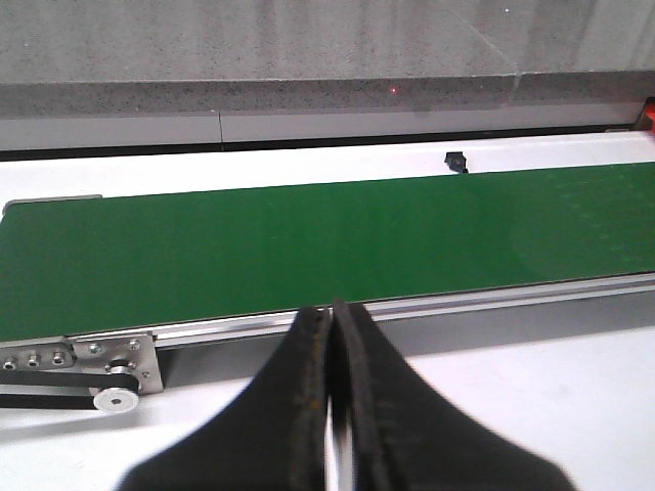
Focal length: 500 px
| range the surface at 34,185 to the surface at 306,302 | 38 cm |
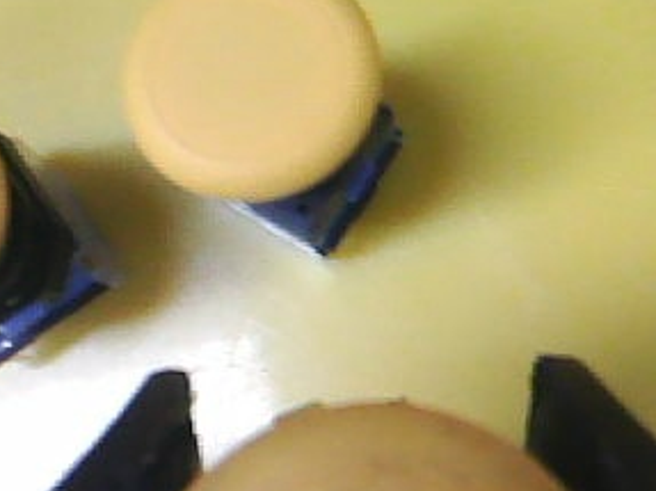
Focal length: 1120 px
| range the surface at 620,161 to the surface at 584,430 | 14 cm |
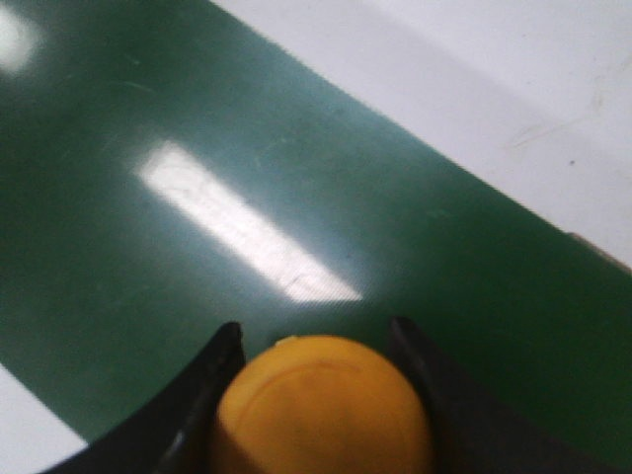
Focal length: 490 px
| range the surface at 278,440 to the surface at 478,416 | 3 cm |
